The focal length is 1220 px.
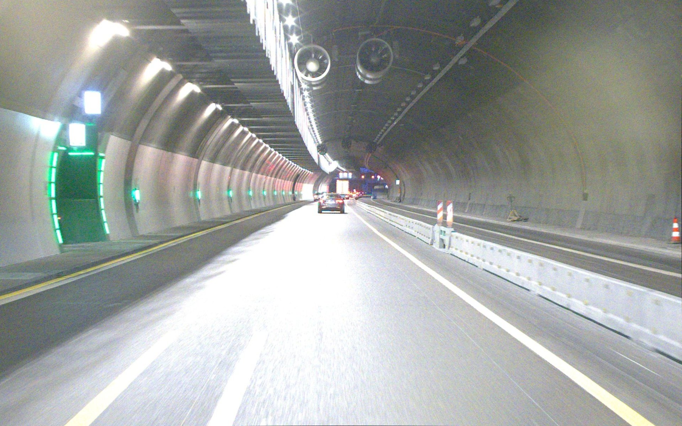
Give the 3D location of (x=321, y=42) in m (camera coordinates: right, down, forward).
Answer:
(-0.70, -6.57, 48.52)

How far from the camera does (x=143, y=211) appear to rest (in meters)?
39.6

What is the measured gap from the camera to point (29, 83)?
23113 mm

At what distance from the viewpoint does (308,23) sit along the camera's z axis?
148 feet

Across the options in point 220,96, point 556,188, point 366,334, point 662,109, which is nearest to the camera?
point 366,334

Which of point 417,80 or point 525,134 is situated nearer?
point 525,134

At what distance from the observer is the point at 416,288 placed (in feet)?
61.5

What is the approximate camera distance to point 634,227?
138 ft

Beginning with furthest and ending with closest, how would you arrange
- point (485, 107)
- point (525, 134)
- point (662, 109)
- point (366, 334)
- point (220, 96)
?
1. point (485, 107)
2. point (525, 134)
3. point (220, 96)
4. point (662, 109)
5. point (366, 334)

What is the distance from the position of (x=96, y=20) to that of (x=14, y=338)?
43.8ft

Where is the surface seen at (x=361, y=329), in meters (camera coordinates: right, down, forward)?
(0.25, 1.32, 13.43)

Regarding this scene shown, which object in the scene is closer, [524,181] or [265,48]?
[265,48]

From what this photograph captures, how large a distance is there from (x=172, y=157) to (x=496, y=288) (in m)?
28.6

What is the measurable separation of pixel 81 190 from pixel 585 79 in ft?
60.5

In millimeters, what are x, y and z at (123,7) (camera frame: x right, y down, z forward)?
(-4301, -3994, 24293)

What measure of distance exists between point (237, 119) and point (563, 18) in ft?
83.9

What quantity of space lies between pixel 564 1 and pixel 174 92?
12524 millimetres

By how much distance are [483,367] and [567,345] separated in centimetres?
189

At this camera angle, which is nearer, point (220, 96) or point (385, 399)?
point (385, 399)

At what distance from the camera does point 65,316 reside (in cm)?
1445

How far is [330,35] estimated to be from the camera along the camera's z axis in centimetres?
5050

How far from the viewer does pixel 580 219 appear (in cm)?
5109

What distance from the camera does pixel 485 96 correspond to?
62.8m
